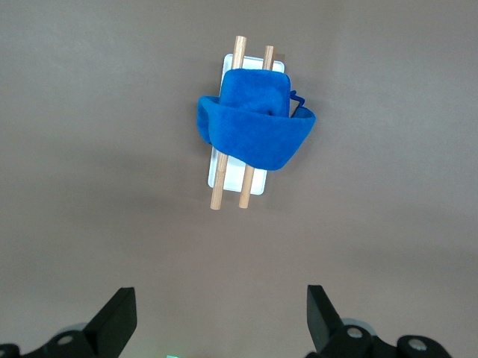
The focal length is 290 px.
The gripper must shift which way to line up with the blue towel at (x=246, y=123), left or right? Answer in JSON. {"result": "right"}
how far ahead of the gripper tips is the blue towel along its axis
Answer in m. No need to be exact. Answer in JSON. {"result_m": 0.24}
